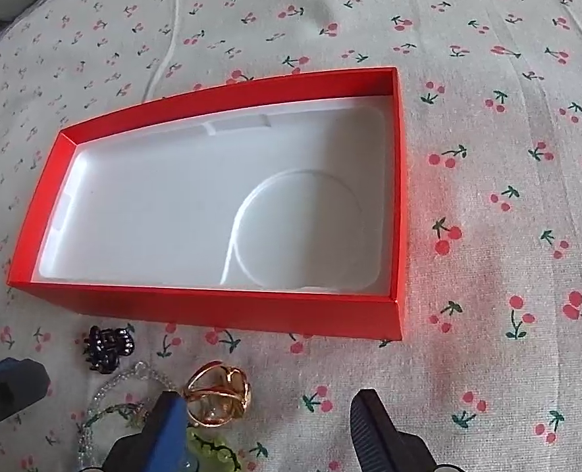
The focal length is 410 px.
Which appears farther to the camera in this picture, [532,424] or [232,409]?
[232,409]

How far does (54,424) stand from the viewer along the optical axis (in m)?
0.18

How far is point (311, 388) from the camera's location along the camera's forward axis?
0.15 m

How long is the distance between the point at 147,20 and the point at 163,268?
0.26 metres

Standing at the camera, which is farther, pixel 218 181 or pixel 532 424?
pixel 218 181

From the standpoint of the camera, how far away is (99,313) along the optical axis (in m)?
0.19

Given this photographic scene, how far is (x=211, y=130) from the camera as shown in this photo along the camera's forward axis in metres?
0.18

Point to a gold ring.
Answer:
(217, 394)

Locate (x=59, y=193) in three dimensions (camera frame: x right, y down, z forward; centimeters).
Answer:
(-12.2, -2.7, 19.1)

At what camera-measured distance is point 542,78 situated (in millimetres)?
174

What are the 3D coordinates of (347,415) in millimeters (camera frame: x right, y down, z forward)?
(22, 67, 141)

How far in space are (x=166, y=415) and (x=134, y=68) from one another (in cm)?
28.7

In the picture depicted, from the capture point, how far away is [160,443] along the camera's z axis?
0.272 ft

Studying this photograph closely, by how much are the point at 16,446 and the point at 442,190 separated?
273 millimetres

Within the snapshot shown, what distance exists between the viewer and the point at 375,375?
0.15m

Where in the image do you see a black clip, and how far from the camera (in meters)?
[108, 346], 0.176 meters

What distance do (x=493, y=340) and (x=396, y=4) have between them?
214 millimetres

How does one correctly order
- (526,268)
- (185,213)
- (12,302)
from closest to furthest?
(526,268)
(185,213)
(12,302)

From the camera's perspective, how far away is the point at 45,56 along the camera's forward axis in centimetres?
34.1
